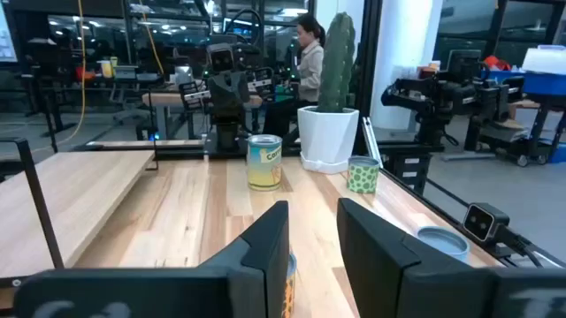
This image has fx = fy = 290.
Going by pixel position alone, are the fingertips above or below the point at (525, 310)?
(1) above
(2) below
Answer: (1) above
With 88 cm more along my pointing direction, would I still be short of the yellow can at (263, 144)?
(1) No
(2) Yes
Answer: (1) No
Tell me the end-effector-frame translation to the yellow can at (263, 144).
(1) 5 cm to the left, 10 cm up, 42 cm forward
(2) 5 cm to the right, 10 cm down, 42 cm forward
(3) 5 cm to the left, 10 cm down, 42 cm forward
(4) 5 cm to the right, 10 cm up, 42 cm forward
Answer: (3) 5 cm to the left, 10 cm down, 42 cm forward
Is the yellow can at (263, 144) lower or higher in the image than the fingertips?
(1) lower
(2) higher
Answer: (2) higher
